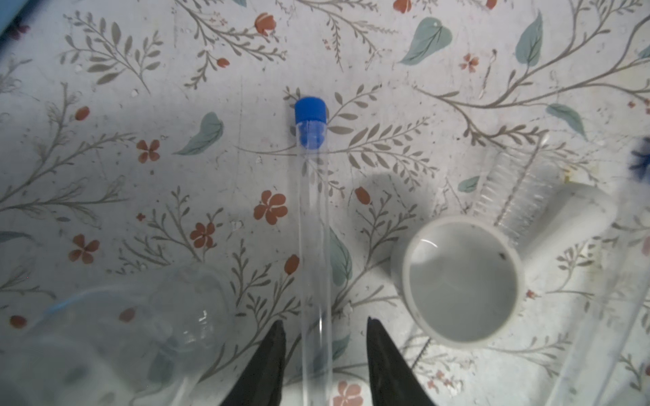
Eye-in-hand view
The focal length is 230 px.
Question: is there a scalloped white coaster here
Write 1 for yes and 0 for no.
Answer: 0

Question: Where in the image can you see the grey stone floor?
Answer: No grey stone floor visible.

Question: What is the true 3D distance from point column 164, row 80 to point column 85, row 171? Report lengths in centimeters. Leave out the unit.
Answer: 5.9

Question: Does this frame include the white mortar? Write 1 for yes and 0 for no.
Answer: 1

